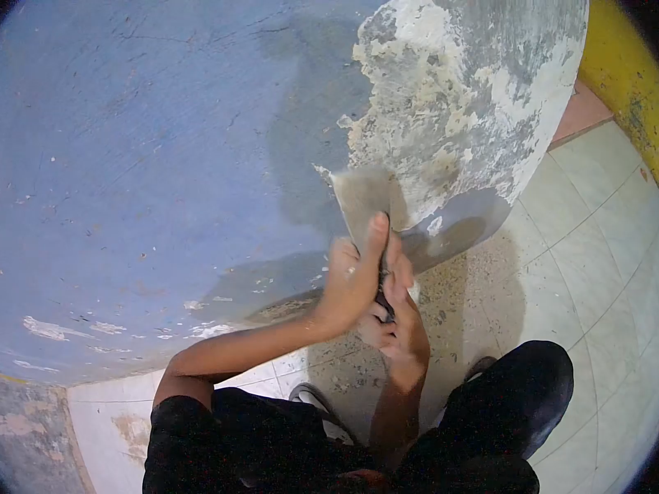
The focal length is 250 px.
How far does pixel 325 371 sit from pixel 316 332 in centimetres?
45.5

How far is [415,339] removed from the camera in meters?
0.269

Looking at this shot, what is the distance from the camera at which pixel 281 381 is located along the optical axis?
655 millimetres

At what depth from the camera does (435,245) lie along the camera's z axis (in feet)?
1.637

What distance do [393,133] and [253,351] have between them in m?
0.275

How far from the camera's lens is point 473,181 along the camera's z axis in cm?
31.6

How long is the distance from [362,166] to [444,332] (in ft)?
1.813

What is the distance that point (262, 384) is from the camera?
0.658 m

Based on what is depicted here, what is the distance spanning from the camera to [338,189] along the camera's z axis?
0.748ft

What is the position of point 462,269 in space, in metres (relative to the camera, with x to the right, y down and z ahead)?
(0.374, 0.062, 0.641)

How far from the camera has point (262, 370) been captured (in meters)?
0.686

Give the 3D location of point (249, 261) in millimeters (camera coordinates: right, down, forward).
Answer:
(-99, 18, 306)

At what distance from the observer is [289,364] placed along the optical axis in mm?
670

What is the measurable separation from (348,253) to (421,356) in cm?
17.1

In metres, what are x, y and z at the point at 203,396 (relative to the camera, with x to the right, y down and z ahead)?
(-0.174, 0.209, 0.277)

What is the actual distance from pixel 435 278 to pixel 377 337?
439 mm

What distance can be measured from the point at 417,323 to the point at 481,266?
1.630 feet

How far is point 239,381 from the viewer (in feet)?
2.235
